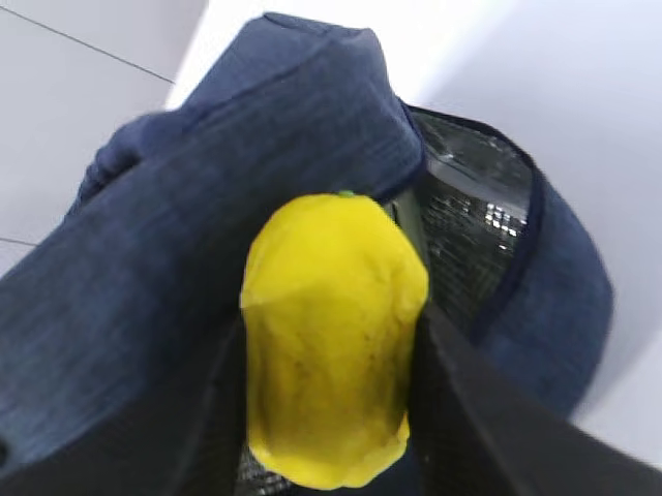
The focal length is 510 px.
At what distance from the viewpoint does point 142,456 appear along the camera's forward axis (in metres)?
0.06

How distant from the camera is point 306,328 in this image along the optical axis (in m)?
0.10

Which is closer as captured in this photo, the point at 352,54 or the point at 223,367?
the point at 223,367

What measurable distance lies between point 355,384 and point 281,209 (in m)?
0.04

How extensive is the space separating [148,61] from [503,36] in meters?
0.84

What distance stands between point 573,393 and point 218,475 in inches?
5.49

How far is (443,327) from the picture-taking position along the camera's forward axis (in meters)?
0.10

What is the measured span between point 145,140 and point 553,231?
0.408 feet

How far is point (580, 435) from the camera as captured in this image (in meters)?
0.07

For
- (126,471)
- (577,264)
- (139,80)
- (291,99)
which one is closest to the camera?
(126,471)

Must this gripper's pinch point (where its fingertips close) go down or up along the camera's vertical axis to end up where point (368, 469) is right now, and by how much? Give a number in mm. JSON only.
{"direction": "down", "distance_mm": 24}

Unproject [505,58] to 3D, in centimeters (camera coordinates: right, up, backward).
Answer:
(9.4, 9.3, -27.8)

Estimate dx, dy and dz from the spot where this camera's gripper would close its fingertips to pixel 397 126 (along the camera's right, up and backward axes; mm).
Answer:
(18, 52, -10)

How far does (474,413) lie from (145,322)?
0.07 metres

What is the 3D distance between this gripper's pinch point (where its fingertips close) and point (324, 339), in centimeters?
2.2

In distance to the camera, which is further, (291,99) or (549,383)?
(549,383)

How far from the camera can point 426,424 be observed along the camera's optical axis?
0.10 m

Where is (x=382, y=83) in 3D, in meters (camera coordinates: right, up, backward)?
(0.013, 0.038, -0.134)

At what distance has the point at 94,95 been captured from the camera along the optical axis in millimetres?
940

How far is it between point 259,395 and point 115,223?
0.05m

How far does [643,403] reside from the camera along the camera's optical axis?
197mm

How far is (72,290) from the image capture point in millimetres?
109

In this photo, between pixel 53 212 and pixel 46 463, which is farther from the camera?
pixel 53 212

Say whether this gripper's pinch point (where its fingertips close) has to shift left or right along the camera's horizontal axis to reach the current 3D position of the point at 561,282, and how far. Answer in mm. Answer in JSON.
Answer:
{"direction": "right", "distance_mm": 75}

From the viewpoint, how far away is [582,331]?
17.2 centimetres

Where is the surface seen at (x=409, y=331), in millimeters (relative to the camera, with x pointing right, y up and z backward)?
(16, -22, -107)

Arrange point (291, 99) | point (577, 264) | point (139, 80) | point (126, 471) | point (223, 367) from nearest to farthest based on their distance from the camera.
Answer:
1. point (126, 471)
2. point (223, 367)
3. point (291, 99)
4. point (577, 264)
5. point (139, 80)
